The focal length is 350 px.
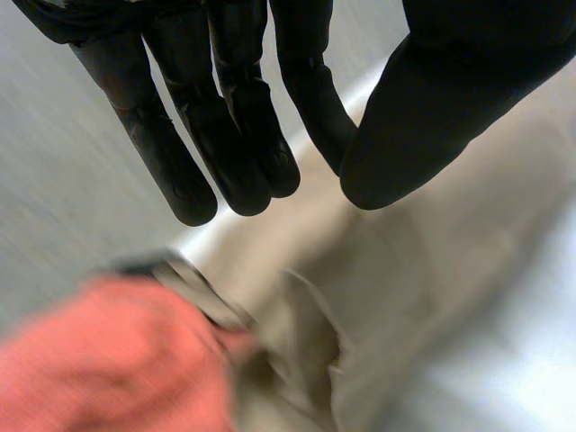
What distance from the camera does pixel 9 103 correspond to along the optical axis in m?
0.61

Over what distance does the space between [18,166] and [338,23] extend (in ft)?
2.59

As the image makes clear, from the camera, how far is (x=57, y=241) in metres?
0.67

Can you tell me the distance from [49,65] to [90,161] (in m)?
0.18

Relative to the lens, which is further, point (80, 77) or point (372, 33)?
point (372, 33)

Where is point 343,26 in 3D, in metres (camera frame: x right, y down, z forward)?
(0.142, -0.501, 0.913)

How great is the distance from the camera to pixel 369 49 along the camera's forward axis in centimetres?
96.1

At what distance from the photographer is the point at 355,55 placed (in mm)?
942

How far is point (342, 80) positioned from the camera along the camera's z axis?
0.93 metres

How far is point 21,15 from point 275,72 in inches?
19.27

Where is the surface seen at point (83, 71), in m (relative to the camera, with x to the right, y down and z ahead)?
(-0.386, -0.277, 0.657)

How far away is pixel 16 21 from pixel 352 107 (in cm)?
63.3

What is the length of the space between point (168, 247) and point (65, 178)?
236 mm

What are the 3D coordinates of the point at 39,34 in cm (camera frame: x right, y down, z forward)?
(-44.2, -32.6, 62.0)

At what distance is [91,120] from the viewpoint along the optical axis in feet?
2.21

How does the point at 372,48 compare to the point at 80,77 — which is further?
the point at 372,48

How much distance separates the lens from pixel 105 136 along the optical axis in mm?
687

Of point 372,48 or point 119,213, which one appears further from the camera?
point 372,48

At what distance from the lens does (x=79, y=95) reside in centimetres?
65.8

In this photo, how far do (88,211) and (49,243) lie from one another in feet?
0.29

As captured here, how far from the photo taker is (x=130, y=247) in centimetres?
73.3
